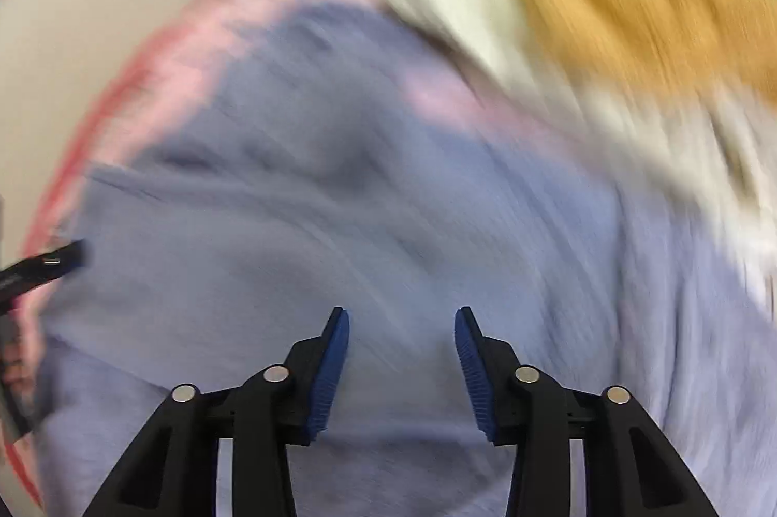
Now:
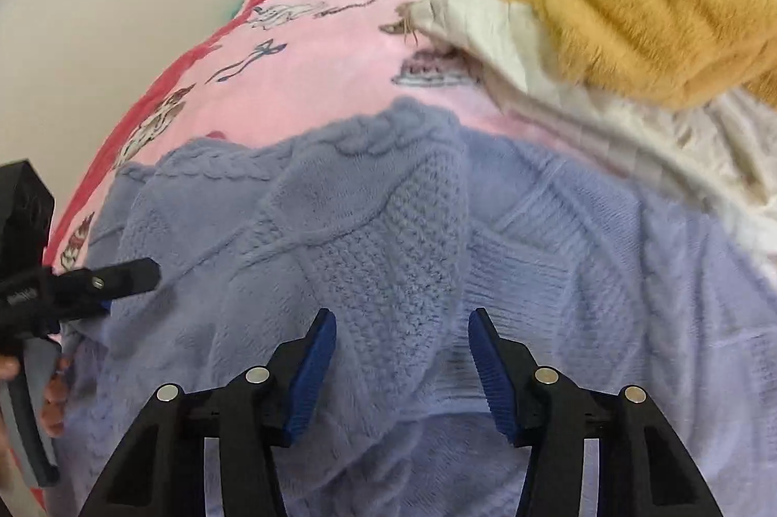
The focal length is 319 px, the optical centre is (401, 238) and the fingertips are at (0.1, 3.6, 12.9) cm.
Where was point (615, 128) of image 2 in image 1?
[597, 122]
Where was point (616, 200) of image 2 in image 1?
[594, 203]
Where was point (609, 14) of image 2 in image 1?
out of view
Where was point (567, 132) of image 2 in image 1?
[547, 125]
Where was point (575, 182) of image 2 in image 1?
[553, 184]
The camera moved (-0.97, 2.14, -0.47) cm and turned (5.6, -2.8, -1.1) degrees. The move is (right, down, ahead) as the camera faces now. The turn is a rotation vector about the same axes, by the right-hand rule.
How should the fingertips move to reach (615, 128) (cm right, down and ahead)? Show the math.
Match in image 1: (597, 122)
Lens distortion: too large to triangulate
Depth by eye ≈ 17.5 cm
Right of the camera ≈ 14.8 cm
Down from the camera ≈ -7.6 cm
Offset = (right, down, depth) − fingertips = (14.8, -7.6, 17.5) − (0.1, 3.6, 12.9) = (14.7, -11.2, 4.6) cm
Would closing now pinch that exact spot? no
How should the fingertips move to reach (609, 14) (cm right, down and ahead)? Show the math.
Match in image 1: out of view, so can't triangulate
Depth by eye ≈ 15.5 cm
Right of the camera ≈ 15.6 cm
Down from the camera ≈ -16.8 cm
Offset = (right, down, depth) − fingertips = (15.6, -16.8, 15.5) − (0.1, 3.6, 12.9) = (15.5, -20.4, 2.6) cm
Would closing now pinch that exact spot? no
